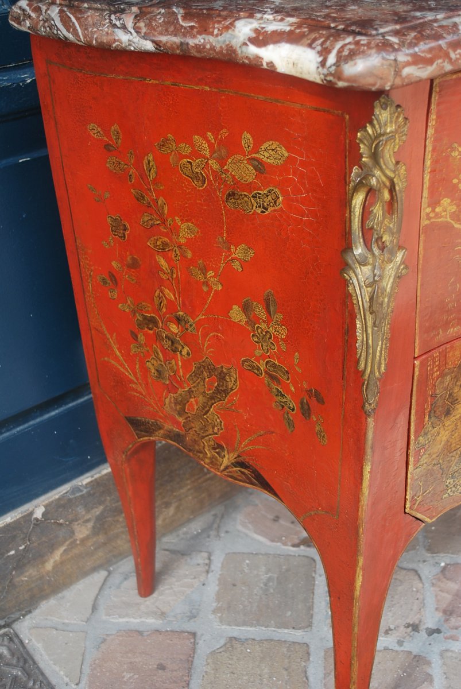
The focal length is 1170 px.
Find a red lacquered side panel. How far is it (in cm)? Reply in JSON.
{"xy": [210, 261], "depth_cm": 126.5}
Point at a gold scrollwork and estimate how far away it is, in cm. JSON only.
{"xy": [382, 244], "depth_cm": 109.4}
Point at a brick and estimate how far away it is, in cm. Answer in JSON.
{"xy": [166, 589], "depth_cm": 175.5}
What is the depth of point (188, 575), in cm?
178.0
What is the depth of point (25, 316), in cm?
162.0
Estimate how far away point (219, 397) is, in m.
1.36
